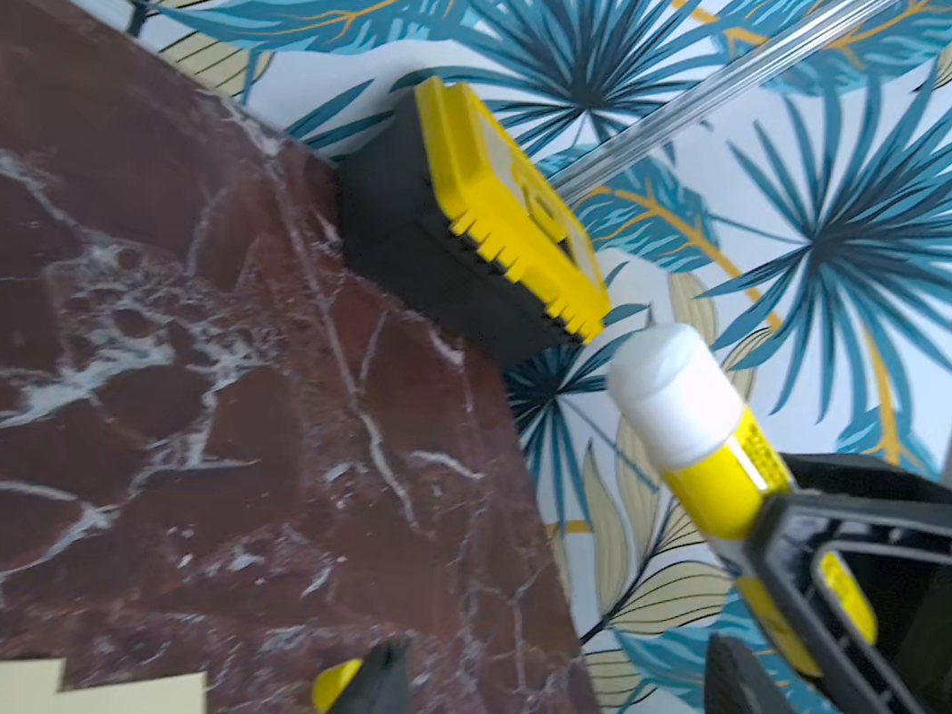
What's the approach distance from the fingertips to the yellow glue stick at 703,430?
A. 3.4 inches B. 1.6 inches
-> B.
left or right of the gripper, the yellow glue stick at 703,430?
A. right B. left
-> A.
From the wrist camera's point of view, how high or low is the yellow glue stick at 703,430 relative to the gripper's aim in inches?
-> 0.5 inches up
